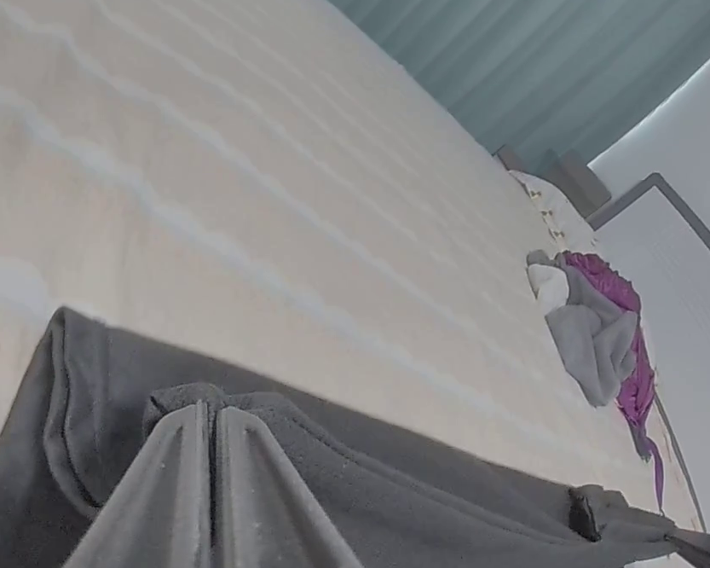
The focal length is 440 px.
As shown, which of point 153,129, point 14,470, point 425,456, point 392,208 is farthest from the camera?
point 392,208

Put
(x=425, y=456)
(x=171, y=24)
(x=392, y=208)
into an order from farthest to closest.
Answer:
(x=392, y=208)
(x=171, y=24)
(x=425, y=456)

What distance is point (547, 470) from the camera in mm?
405

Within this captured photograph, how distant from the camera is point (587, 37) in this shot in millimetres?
1563

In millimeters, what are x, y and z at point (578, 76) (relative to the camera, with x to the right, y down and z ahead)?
(965, -787, 1685)

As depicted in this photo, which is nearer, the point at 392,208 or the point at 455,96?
the point at 392,208

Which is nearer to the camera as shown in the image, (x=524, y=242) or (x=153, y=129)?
(x=153, y=129)

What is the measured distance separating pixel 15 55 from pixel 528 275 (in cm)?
77.8

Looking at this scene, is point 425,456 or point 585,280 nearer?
point 425,456

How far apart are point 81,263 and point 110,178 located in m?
0.052

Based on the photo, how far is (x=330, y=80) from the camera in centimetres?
55.1

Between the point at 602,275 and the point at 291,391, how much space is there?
76.9 cm

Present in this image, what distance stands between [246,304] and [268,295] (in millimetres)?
18

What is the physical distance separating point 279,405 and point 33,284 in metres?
0.113

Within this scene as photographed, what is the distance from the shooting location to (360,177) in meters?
0.418

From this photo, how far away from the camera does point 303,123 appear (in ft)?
1.273

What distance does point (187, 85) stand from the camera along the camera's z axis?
271mm

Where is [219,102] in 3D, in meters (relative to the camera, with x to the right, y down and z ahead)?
(-0.094, -0.131, 0.292)

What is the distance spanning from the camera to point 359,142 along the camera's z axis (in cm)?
48.1

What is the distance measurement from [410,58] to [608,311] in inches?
47.44

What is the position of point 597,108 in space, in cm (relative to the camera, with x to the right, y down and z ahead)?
(108.9, -69.1, 180.0)

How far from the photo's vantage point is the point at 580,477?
469 millimetres

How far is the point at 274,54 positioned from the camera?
1.474ft
